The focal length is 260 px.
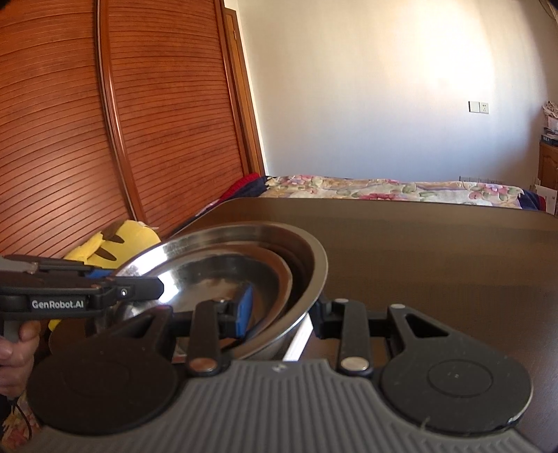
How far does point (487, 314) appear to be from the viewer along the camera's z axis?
166 mm

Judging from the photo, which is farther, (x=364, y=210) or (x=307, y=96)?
(x=307, y=96)

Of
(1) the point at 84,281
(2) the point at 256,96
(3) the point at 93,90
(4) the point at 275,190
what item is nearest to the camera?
(1) the point at 84,281

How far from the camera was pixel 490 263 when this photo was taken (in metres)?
0.221

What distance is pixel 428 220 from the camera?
0.332m

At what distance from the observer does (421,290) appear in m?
0.220

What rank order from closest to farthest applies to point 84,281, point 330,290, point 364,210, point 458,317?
point 84,281
point 458,317
point 330,290
point 364,210

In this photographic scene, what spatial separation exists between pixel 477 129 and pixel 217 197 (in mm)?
1906

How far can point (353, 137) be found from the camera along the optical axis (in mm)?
1967

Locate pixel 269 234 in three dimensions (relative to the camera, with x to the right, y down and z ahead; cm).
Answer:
(-0.8, 0.4, 19.4)

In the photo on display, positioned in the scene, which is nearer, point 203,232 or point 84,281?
point 84,281

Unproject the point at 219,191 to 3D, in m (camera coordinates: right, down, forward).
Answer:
(-0.296, -0.185, 1.239)

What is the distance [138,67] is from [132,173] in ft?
1.389

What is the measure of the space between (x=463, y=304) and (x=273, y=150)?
233.9cm

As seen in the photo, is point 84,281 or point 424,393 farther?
point 84,281

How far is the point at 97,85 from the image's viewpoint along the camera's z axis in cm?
63.4

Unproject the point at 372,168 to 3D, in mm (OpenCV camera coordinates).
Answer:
(760, -498, 2004)

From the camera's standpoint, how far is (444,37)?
1220mm

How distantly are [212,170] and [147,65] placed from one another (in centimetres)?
59.1

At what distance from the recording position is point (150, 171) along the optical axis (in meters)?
0.881

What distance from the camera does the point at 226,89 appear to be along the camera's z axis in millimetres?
1191

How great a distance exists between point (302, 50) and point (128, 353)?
2344 millimetres

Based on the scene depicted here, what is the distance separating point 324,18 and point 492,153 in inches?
67.83
